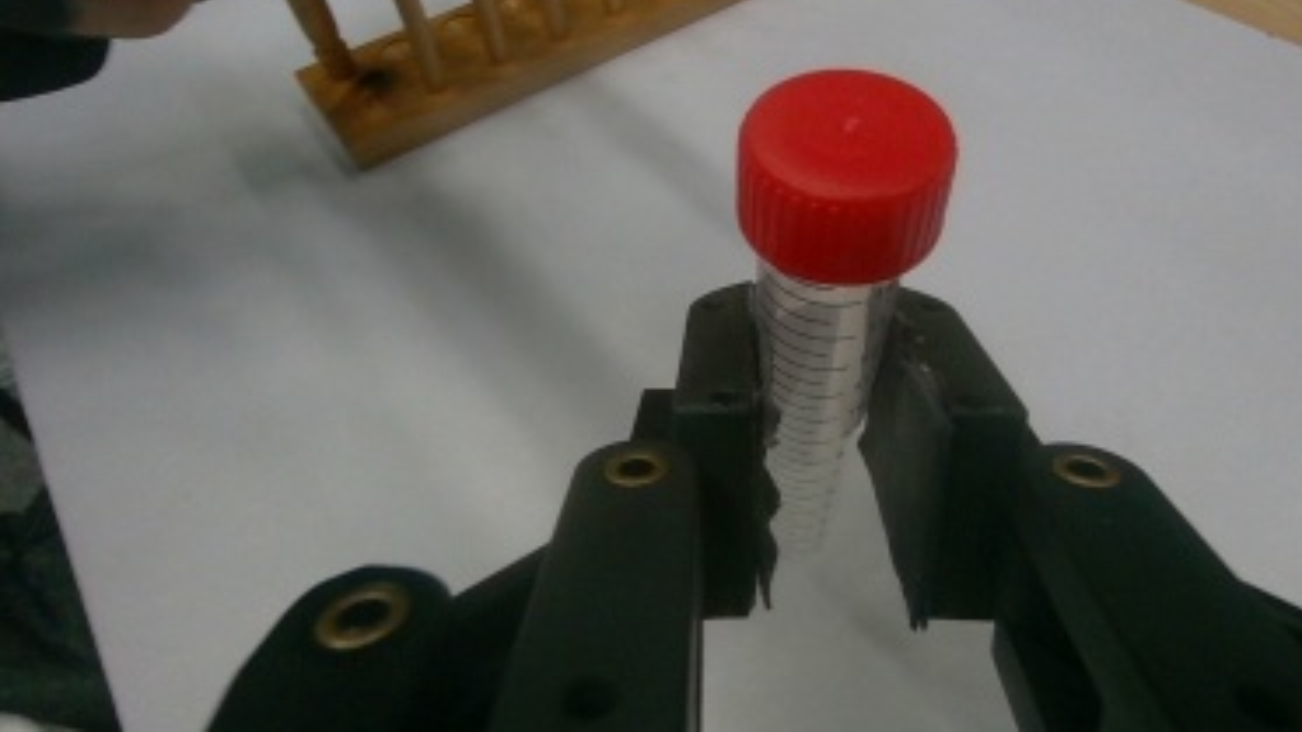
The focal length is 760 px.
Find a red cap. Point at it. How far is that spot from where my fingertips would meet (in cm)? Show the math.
Where the fingertips would meet: at (801, 355), depth ≈ 11.2 cm
Red cap: at (848, 152), depth ≈ 6.5 cm
Ahead = object depth - fingertip depth = 6.5 - 11.2 = -4.7 cm
Right of the fingertips ≈ 0.0 cm
Down from the fingertips ≈ -2.0 cm
Distance = sqrt(ahead^2 + right^2 + down^2) = sqrt((-4.7)^2 + 0.0^2 + (-2.0)^2) = 5.1 cm
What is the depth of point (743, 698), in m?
0.188
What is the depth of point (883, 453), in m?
0.092
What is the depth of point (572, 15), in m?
0.363
